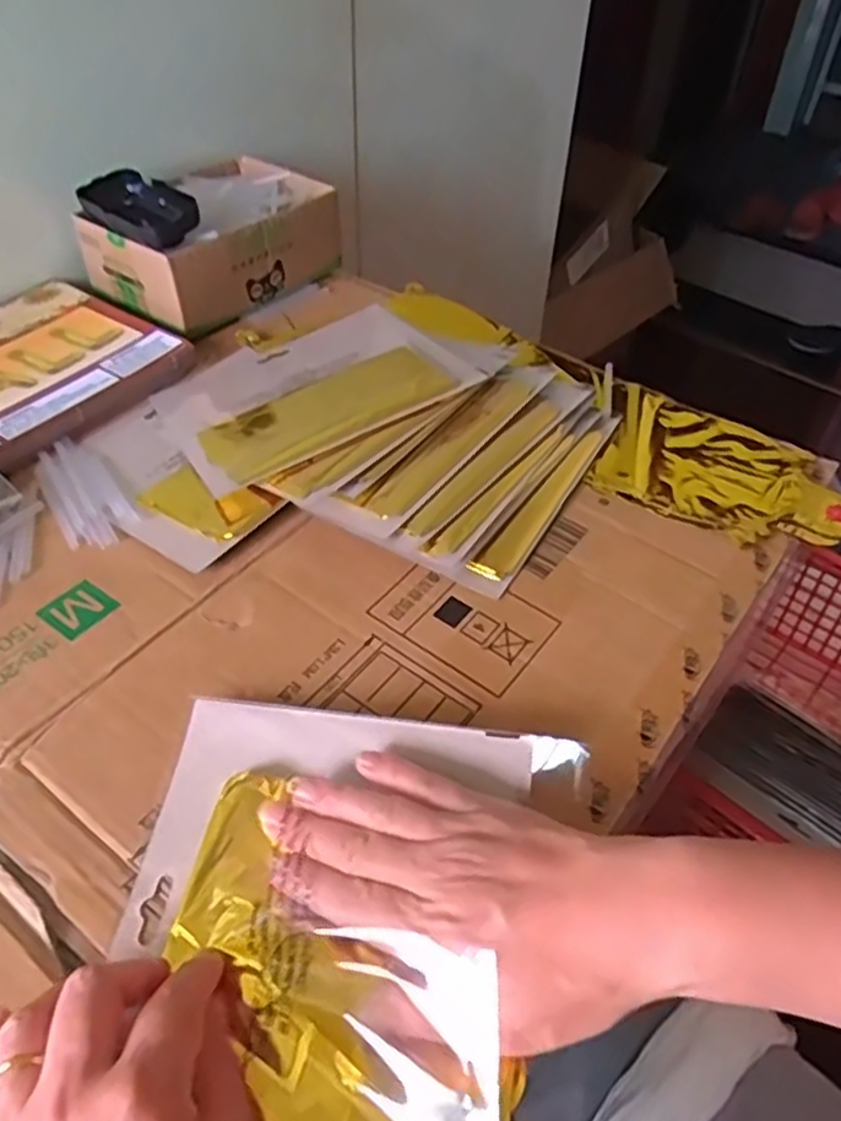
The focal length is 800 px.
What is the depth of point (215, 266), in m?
0.650
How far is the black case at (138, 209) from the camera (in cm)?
61.8
